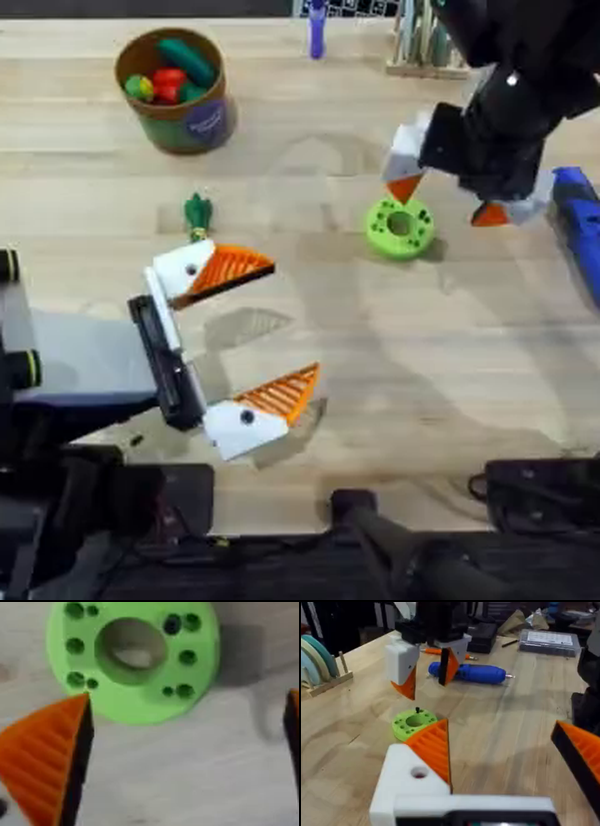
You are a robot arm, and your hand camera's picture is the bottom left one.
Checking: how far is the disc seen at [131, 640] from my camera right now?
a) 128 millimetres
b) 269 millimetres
b

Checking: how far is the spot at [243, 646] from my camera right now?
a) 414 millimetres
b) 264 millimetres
b

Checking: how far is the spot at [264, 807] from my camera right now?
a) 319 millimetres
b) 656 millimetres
a

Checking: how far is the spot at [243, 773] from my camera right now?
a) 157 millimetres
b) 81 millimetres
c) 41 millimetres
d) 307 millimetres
d

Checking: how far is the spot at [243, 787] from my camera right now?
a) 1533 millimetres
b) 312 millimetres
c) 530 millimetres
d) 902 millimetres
b

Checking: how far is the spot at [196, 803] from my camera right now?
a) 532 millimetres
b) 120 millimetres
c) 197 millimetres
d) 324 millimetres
d

